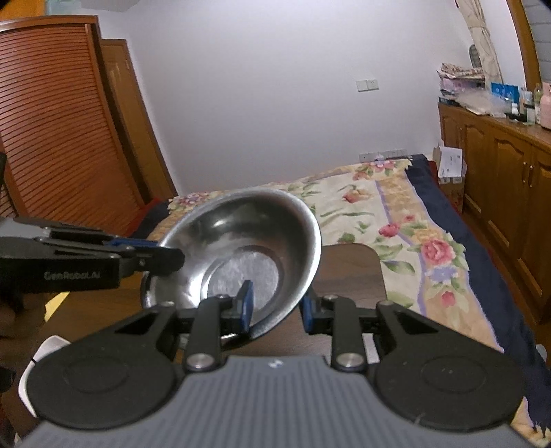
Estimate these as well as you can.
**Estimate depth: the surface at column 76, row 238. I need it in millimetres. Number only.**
148

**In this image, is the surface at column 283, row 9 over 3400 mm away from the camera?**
Nope.

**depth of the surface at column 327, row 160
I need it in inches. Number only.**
79.2

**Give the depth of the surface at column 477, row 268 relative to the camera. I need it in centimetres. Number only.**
54.0

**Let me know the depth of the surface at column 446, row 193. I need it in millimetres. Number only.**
1492

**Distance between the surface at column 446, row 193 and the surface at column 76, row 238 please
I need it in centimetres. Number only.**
190.8

